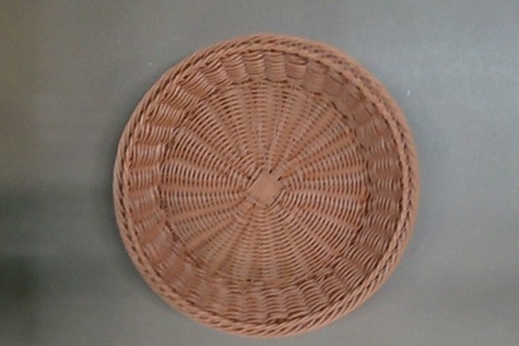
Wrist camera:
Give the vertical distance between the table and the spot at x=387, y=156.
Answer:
Its height is 4.1 centimetres.
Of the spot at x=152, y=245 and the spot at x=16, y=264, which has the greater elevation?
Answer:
It's the spot at x=152, y=245.
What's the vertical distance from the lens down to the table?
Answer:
The camera is at 52.6 centimetres.
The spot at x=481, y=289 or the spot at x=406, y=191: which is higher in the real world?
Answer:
It's the spot at x=406, y=191.
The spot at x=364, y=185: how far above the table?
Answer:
It's 1.9 centimetres up.
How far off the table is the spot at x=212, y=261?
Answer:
It's 1.6 centimetres up.
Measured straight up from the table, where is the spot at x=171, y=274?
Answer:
It's 3.8 centimetres up.
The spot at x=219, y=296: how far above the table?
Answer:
It's 3.1 centimetres up.
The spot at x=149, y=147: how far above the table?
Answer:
Its height is 3.2 centimetres.
